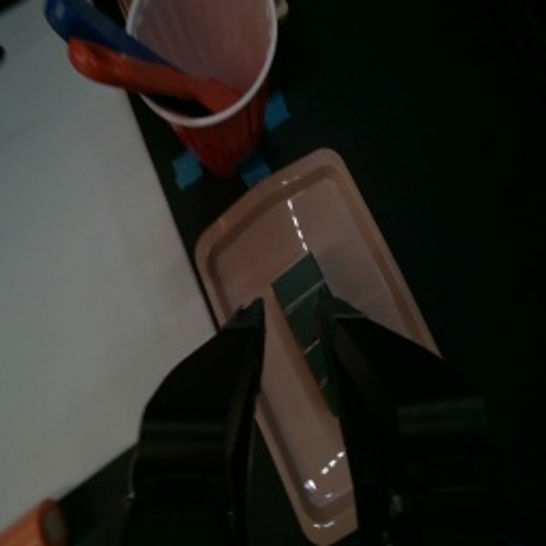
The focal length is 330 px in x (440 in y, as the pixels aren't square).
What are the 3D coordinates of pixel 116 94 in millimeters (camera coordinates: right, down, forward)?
(-168, -141, 349)

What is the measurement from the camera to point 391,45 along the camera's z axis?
13.70 inches

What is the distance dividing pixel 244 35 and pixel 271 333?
0.620ft

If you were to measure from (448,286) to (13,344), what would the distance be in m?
0.40

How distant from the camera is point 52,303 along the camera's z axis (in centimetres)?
30.8

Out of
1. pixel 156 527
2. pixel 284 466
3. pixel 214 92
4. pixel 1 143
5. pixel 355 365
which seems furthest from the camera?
pixel 1 143

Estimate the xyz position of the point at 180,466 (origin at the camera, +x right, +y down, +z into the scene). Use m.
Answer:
(-0.020, 0.030, 0.070)

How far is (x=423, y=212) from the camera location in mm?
314

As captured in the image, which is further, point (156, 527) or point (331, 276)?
point (331, 276)

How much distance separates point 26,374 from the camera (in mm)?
297

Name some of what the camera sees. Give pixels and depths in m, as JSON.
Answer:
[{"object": "tray", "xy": [323, 203], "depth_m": 0.319}]

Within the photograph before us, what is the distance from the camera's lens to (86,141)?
0.34m

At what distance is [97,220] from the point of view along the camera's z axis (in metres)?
0.32

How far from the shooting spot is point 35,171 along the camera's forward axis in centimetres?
33.4

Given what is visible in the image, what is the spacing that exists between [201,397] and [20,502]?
306 mm

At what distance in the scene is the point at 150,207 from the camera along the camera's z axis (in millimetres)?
324

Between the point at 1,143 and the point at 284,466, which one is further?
the point at 1,143

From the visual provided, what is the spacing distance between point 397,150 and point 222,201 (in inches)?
6.90
